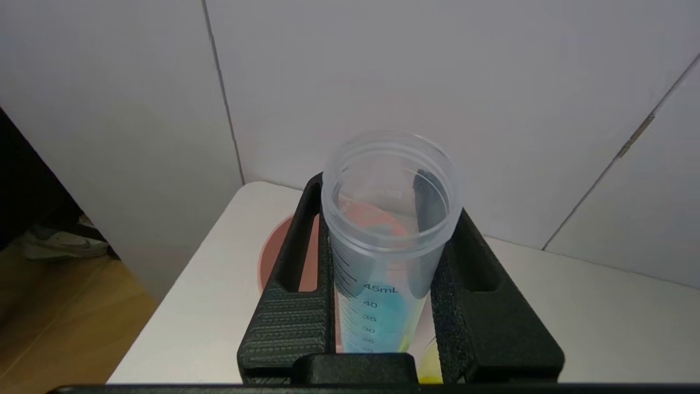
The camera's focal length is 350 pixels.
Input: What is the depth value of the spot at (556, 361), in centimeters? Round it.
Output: 6 centimeters
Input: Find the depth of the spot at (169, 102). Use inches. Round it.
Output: 17 inches
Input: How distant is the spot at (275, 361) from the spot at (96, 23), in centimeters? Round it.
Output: 44 centimeters
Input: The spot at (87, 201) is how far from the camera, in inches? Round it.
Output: 27 inches
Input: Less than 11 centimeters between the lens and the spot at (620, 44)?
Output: No
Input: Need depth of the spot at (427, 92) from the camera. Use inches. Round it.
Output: 13 inches
